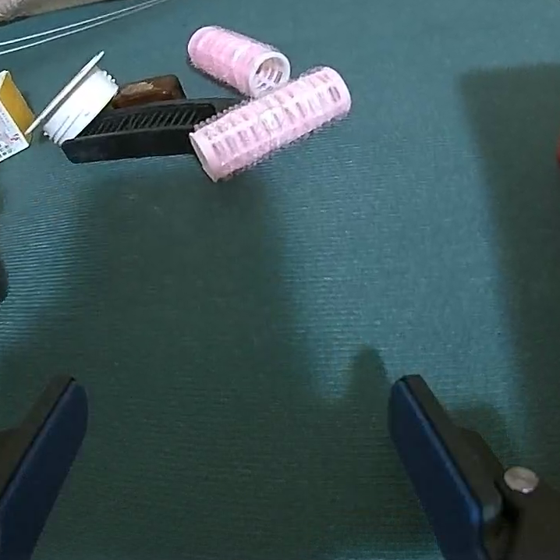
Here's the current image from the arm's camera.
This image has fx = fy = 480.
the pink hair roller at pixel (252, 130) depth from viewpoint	19.2 cm
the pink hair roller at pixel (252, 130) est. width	2.3 cm
